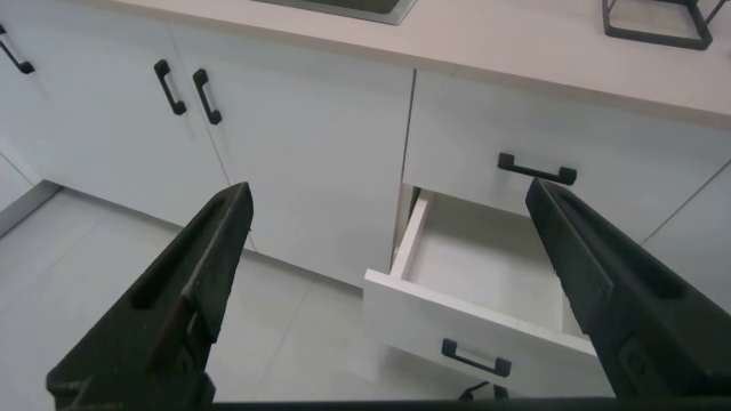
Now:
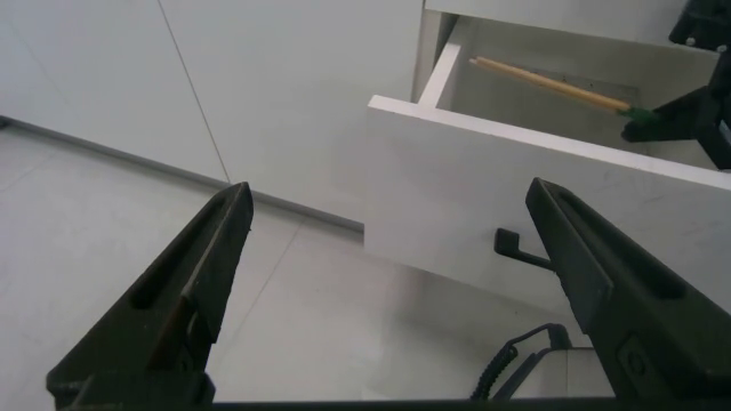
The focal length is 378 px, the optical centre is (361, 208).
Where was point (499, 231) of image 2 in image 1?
[444, 340]
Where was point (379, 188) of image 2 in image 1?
[372, 313]
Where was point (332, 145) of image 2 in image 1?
[339, 242]
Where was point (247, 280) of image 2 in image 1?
[269, 331]
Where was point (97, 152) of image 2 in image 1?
[142, 215]
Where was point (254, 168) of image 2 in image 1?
[276, 247]
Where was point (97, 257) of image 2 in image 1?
hidden
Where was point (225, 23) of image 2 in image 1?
[264, 169]
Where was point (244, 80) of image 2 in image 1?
[275, 199]
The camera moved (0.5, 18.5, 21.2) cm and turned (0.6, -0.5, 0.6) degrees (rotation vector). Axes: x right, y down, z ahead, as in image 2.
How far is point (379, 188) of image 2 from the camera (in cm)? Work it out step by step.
In image 1: (372, 313)
Lens distortion: small
With the camera's turn undone = (372, 313) rotated by (-0.6, 0.5, -0.6) degrees = (376, 317)
Shift in y = 317 − 188 = 129 px
Pixels from centre = 317 − 208 = 109 px
Depth = (focal length × move down − pixels from centre × move ahead) ÷ shift = (378 × 18.5 − 109 × 21.2) ÷ 129 = (6993 − 2310.8) ÷ 129 = 4682.2 ÷ 129 = 36.3 cm
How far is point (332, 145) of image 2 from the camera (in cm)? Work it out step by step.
In image 1: (339, 242)
Lens distortion: small
With the camera's turn undone = (339, 242) rotated by (-0.6, 0.5, -0.6) degrees = (343, 246)
Shift in y = 246 − 145 = 101 px
Pixels from centre = 246 − 208 = 38 px
Depth = (focal length × move down − pixels from centre × move ahead) ÷ shift = (378 × 18.5 − 38 × 21.2) ÷ 101 = (6993 − 805.6) ÷ 101 = 6187.4 ÷ 101 = 61.3 cm
